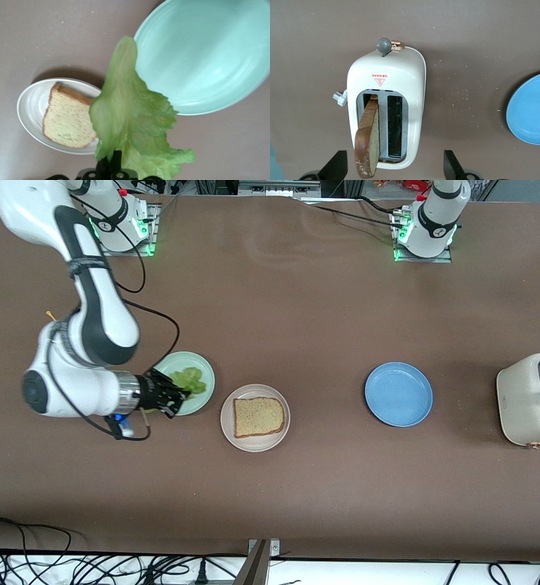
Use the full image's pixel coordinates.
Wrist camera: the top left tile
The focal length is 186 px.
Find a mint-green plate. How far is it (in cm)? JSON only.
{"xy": [209, 50], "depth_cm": 26.8}
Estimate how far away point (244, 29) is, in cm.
24.2
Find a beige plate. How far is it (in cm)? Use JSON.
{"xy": [29, 107], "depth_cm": 34.5}
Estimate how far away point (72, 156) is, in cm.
46.8
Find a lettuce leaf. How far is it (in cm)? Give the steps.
Position in the image: (130, 122)
Edge pixels: (98, 137), (165, 97)
Size in the image = √((165 − 98)² + (137 − 97)²) = 78 px
True size ≈ 6.0 cm
Depth = focal length × true size ÷ size in the image = 186 × 6.0 ÷ 78 = 14.3 cm
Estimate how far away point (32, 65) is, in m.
0.31
